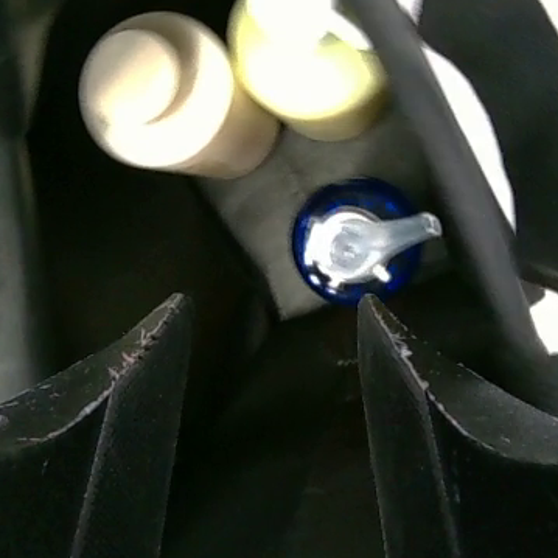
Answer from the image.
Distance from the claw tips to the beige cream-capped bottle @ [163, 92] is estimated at 13.1 cm.
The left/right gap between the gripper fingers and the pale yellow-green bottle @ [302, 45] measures 1.1 cm to the right.
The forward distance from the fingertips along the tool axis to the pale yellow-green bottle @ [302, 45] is 14.0 cm.
